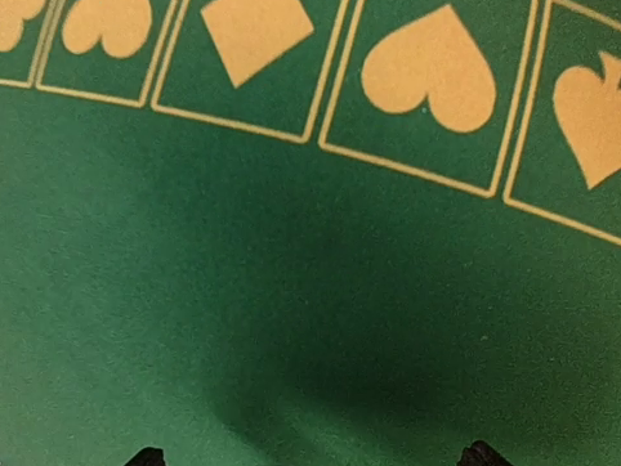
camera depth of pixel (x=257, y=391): 11.0 centimetres
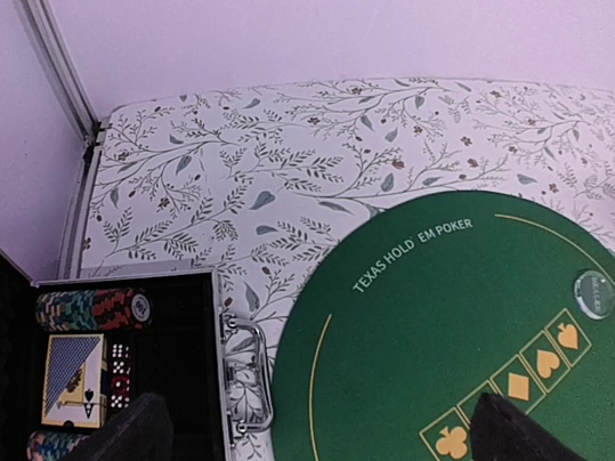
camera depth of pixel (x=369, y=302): 37.8 centimetres
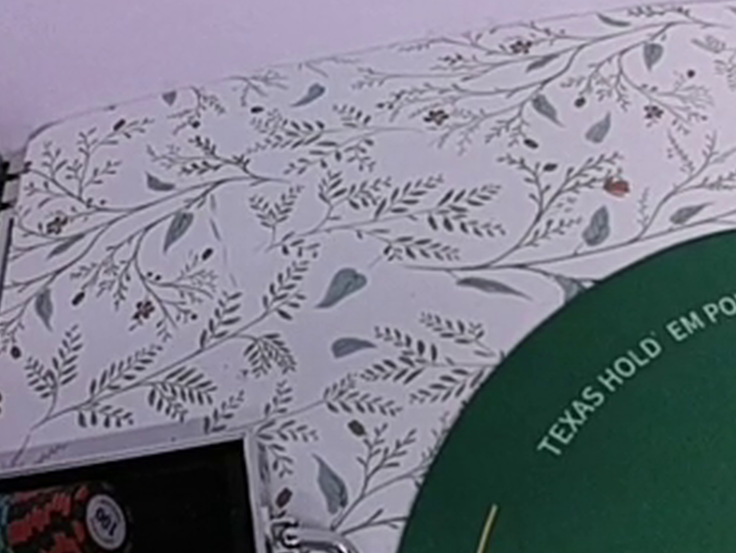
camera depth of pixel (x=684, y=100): 51.3 centimetres
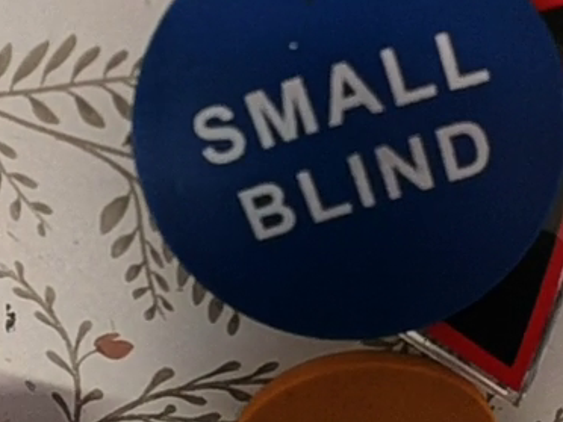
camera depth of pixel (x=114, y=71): 6.6 centimetres
